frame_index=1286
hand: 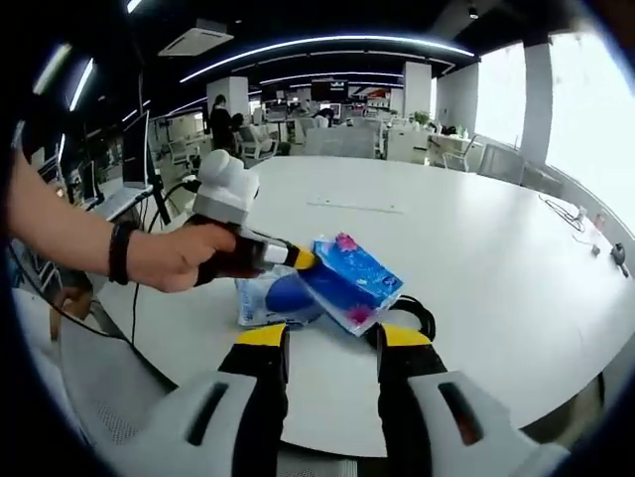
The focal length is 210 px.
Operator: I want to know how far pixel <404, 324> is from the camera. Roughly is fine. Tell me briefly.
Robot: 287mm or so.
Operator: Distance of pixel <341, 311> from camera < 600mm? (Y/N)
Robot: Y
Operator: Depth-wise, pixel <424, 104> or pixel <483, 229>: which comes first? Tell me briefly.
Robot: Pixel <483, 229>, it seems.
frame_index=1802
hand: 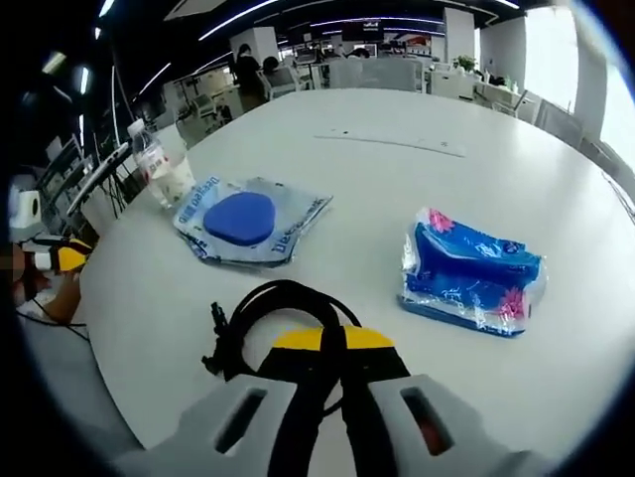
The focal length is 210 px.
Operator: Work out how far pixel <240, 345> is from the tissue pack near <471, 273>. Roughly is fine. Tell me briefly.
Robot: Best guess: 196mm.
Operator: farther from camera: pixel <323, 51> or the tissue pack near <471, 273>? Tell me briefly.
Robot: It would be pixel <323, 51>.
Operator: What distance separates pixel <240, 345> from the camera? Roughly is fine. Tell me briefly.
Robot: Approximately 137mm.
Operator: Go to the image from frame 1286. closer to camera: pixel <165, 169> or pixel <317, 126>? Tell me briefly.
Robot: It looks like pixel <317, 126> is nearer.
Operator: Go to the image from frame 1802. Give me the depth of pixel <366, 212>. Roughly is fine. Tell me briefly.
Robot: That's 240mm.
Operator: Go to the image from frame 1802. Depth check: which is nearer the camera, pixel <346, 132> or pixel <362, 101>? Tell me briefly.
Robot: I'd say pixel <346, 132>.
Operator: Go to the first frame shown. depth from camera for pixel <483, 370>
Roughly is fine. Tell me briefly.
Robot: It's 190mm away.
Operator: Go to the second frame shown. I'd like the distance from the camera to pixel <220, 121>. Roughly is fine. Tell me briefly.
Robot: Looks like 3666mm.
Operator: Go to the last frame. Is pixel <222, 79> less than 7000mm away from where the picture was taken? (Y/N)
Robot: Y
